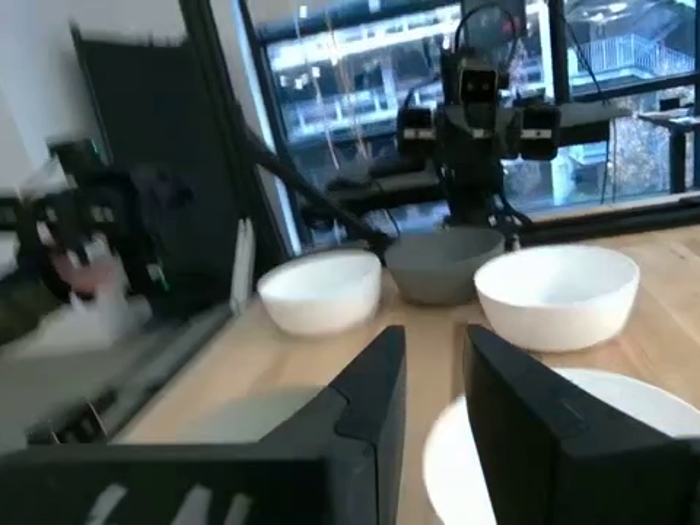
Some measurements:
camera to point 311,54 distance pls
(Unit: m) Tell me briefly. It's roughly 3.32m from the lens.
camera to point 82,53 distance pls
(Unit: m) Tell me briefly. It's roughly 2.81m from the lens.
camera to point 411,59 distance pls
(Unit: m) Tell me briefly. It's roughly 3.16m from the lens.
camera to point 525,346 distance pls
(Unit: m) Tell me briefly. It's roughly 0.44m from the lens.
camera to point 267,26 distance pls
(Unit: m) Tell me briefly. It's roughly 3.33m from the lens.
